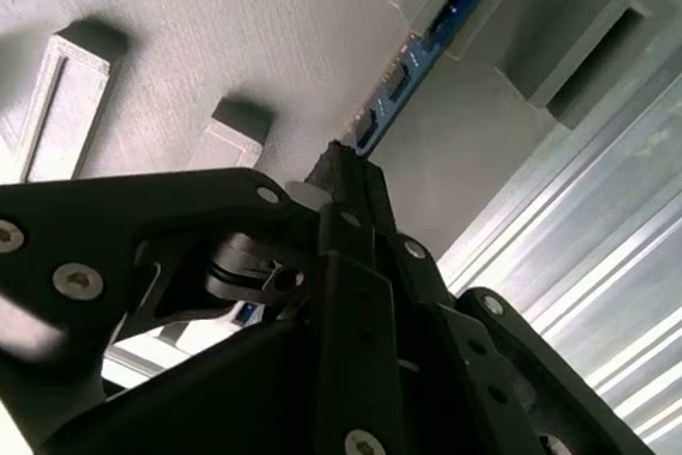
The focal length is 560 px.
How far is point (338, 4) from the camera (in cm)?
15.0
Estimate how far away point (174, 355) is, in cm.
23.6
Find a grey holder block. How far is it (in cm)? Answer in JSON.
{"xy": [83, 55], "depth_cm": 15.0}
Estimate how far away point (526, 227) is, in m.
0.191
